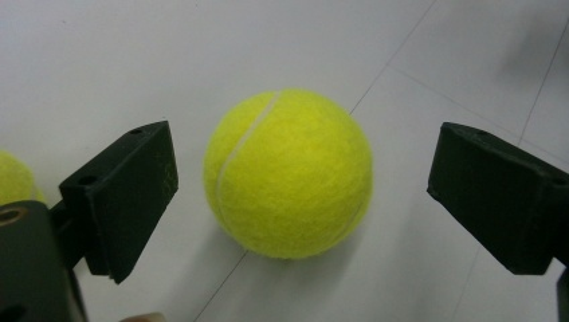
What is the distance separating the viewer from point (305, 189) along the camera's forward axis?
87mm

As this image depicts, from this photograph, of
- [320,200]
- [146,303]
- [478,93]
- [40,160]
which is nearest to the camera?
[320,200]

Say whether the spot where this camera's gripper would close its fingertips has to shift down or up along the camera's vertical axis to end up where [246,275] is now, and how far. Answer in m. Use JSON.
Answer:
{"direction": "down", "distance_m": 0.056}

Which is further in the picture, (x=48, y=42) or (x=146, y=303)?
(x=48, y=42)

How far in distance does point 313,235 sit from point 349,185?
2.0 centimetres

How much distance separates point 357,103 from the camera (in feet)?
0.579

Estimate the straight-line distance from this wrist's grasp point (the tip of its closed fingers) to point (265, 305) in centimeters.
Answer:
7.1

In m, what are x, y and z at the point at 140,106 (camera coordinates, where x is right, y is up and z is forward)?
(-0.081, 0.031, 0.164)

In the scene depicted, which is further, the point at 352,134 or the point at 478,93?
the point at 478,93

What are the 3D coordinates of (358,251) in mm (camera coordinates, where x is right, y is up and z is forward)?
(36, -43, 139)

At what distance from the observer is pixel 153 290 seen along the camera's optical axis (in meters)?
0.125

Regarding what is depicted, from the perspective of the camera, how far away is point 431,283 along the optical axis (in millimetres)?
135

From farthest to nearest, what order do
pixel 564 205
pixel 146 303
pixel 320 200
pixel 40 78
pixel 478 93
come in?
pixel 478 93
pixel 40 78
pixel 146 303
pixel 320 200
pixel 564 205

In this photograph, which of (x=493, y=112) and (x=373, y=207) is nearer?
(x=373, y=207)

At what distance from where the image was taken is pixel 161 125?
0.091m

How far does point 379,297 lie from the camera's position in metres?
0.131

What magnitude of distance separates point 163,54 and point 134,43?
0.81 inches

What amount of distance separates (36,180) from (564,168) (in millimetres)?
285

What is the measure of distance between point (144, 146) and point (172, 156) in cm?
1.5

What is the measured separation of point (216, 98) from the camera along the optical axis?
170mm

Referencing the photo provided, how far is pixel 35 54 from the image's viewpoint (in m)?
0.175

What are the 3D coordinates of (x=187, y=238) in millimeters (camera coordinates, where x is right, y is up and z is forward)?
(-45, -36, 135)

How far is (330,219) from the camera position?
92 millimetres

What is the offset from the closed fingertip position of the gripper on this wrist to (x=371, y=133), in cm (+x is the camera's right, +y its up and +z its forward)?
(4.5, 1.1, 6.0)

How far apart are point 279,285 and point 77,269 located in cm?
8.9

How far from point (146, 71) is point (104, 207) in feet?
0.442

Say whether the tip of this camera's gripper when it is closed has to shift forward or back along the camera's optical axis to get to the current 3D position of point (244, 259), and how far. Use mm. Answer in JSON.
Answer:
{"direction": "forward", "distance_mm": 25}
